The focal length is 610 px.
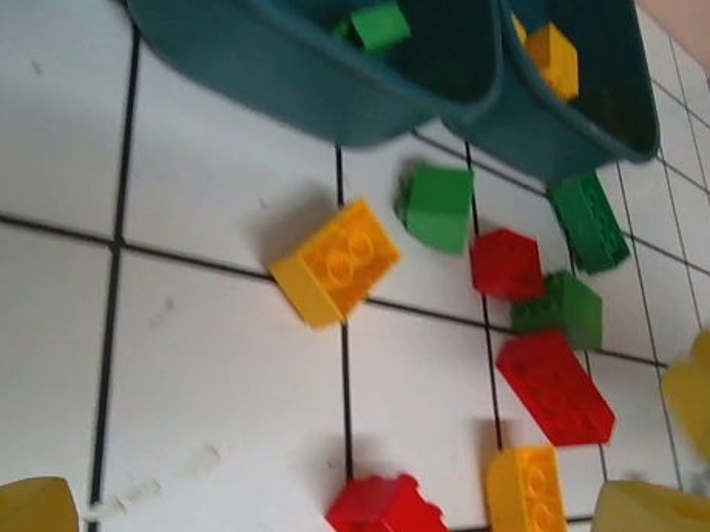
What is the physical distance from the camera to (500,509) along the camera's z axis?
277mm

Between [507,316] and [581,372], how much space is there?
0.160 feet

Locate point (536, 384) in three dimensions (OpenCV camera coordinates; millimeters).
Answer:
(93, 62, 318)

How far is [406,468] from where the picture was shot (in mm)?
260

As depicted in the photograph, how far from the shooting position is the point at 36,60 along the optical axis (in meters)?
0.20

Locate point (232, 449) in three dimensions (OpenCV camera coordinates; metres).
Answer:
(-0.043, 0.064, 0.209)

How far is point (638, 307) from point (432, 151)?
0.23m

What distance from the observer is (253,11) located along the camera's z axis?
194 mm

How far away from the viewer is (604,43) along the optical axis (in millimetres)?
438

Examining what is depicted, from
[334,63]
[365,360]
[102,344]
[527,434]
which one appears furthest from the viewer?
[527,434]

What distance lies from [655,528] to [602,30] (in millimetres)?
436

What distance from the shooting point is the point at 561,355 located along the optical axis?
0.31 m

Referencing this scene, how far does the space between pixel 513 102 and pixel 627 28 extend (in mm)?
173

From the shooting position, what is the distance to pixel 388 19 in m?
0.29

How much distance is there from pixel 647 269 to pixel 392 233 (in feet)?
0.94

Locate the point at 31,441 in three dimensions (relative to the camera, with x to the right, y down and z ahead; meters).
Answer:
(-0.092, 0.050, 0.168)

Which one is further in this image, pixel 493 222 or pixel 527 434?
pixel 493 222

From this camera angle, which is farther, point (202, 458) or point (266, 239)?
point (266, 239)

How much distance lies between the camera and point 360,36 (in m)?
0.27

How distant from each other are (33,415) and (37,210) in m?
0.06

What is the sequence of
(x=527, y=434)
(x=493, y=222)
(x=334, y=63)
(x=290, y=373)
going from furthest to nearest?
(x=493, y=222)
(x=527, y=434)
(x=290, y=373)
(x=334, y=63)

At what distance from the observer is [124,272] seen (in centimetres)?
20.1
